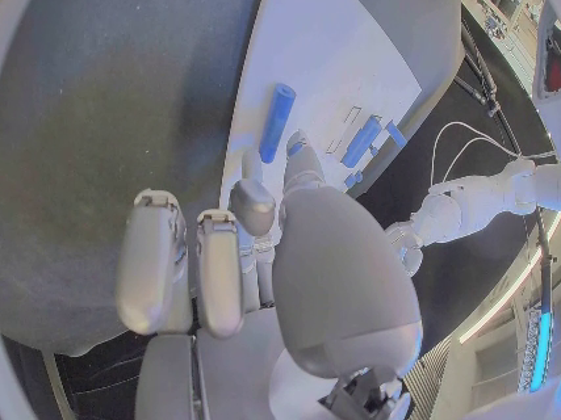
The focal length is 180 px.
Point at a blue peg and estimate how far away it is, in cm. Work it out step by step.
Pixel: (277, 122)
Edges: (266, 163), (286, 86)
Apparent size = sqrt((286 - 266)^2 + (163 - 86)^2) = 80 px
Physical size ≈ 5.0 cm
Depth = focal length * physical size / apparent size = 180 * 5.0 / 80 = 11.2 cm
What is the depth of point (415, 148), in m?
0.65
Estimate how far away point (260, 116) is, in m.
0.12
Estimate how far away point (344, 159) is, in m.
0.22
